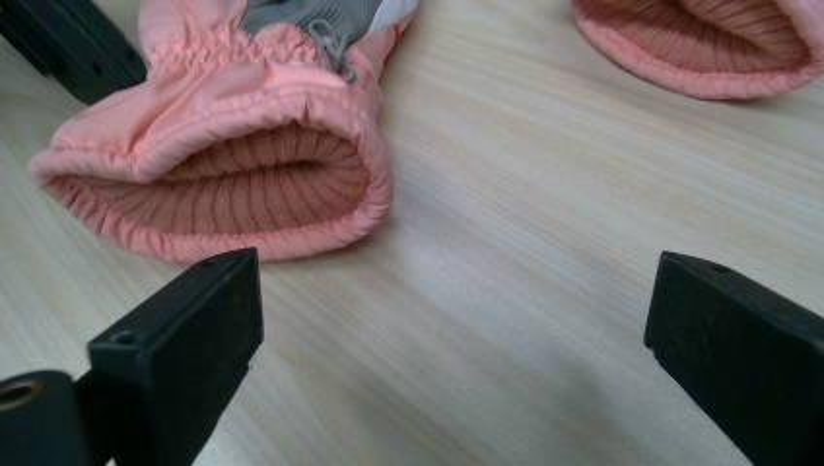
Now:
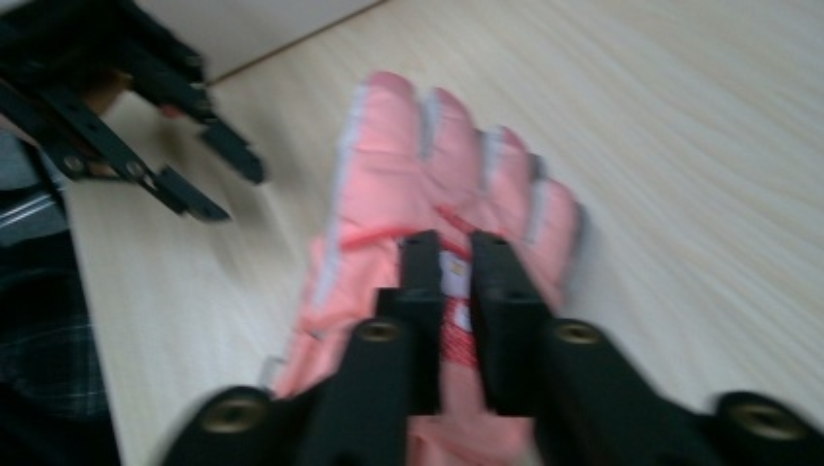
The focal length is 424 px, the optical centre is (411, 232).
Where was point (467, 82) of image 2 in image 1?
out of view
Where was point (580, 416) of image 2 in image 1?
on the gripper
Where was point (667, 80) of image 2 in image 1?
out of view
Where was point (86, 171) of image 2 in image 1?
moved
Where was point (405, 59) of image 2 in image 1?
out of view
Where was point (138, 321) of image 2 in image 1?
out of view
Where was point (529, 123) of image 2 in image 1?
out of view
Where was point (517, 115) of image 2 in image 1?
out of view
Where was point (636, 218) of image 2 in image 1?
out of view
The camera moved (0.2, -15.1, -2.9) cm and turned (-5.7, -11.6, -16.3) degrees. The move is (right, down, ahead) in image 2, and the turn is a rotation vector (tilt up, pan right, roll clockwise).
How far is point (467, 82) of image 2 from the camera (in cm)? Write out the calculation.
Same point in image 1: out of view, so can't triangulate
Depth ≈ 28.9 cm
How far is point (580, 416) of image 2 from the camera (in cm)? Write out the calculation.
Same point in image 1: it moves with the camera, so can't triangulate
Depth ≈ 5.4 cm
